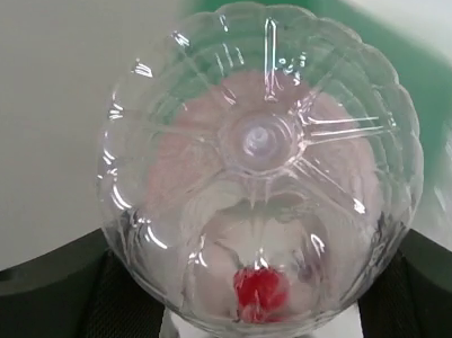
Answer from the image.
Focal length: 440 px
**Distance of the mint-green bin at (435, 88) from the lens?**
Maybe 0.455 meters.

**Does the mint-green bin at (435, 88) lie left or right of the jaws?**
Right, as far as I can tell.

